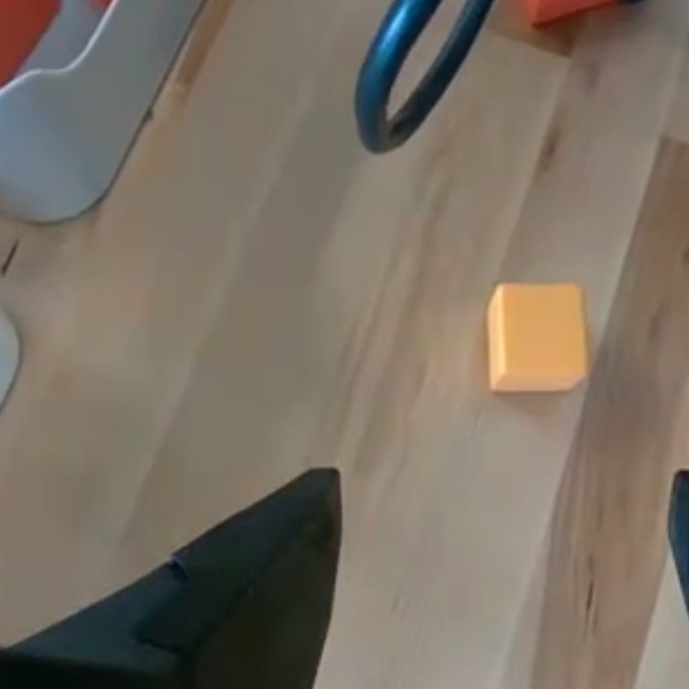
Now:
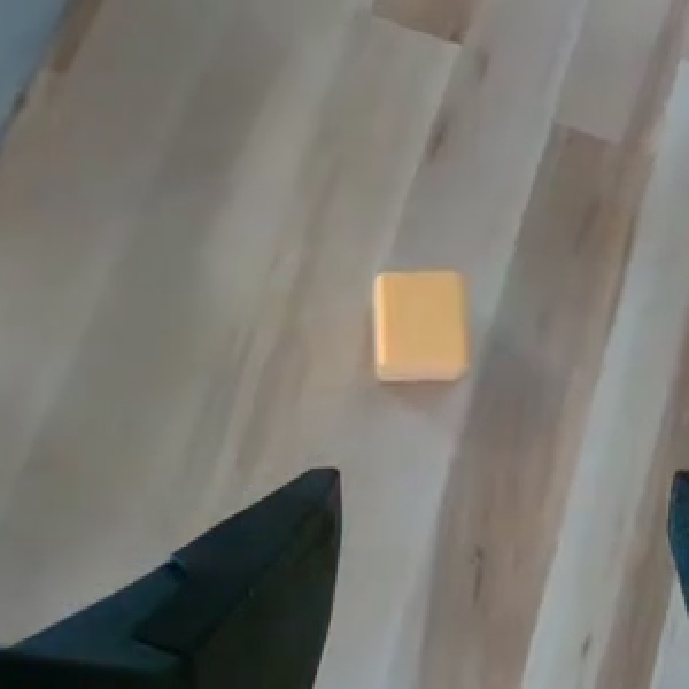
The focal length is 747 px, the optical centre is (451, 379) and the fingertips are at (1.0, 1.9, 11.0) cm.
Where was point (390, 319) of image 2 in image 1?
[509, 330]
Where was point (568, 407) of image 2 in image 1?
[679, 420]
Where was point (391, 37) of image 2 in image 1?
[502, 51]
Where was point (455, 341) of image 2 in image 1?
[575, 353]
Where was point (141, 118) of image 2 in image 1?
[261, 131]
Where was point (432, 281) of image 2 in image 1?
[553, 293]
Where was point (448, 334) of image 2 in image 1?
[568, 346]
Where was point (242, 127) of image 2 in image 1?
[358, 140]
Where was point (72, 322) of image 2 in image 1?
[196, 329]
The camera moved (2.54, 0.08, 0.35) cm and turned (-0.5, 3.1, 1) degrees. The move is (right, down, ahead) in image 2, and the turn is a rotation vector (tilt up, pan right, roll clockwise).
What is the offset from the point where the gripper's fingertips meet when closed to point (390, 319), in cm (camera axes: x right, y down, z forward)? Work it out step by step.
Same point in image 1: (509, 330)
Lens distortion: small
Without the rotation = (509, 330) rotated by (0.5, -3.1, -1) degrees = (468, 323)
Shift in x = 468 - 390 = 78 px
Pixels from centre = 468 - 451 = 17 px
Depth = (focal length · move right - pixels from centre · move ahead) / shift = (747 · 2.54 - 17 · 0.35) / 78 = (1897.38 - 5.95) / 78 = 1891.43 / 78 = 24.2 cm
Right of the camera = (x - centre x) · depth / focal length = (390 - 451) · 24.2 / 747 = -2.0 cm
Down from the camera = (y - centre y) · depth / focal length = (319 - 379) · 24.2 / 747 = -1.9 cm
From the fingertips = (right, down, depth) - fingertips = (-2.0, -1.9, 24.2) - (1.0, 1.9, 11.0) = (-3.0, -3.8, 13.2) cm
Is that point where the fingertips would close? no
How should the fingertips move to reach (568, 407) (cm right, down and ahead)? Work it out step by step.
Same point in image 1: (679, 420)
Lens distortion: small
Without the rotation = (679, 420) rotated by (0.5, -3.1, -1) degrees = (636, 409)
Shift in x = 636 - 568 = 68 px
Pixels from centre = 636 - 451 = 185 px
Depth = (focal length · move right - pixels from centre · move ahead) / shift = (747 · 2.54 - 185 · 0.35) / 68 = (1897.38 - 64.75) / 68 = 1832.63 / 68 = 27.0 cm
Right of the camera = (x - centre x) · depth / focal length = (568 - 451) · 27.0 / 747 = 4.2 cm
Down from the camera = (y - centre y) · depth / focal length = (407 - 379) · 27.0 / 747 = 1.0 cm
From the fingertips = (right, down, depth) - fingertips = (4.2, 1.0, 27.0) - (1.0, 1.9, 11.0) = (3.2, -0.9, 16.0) cm
Is that point where the fingertips would close? no
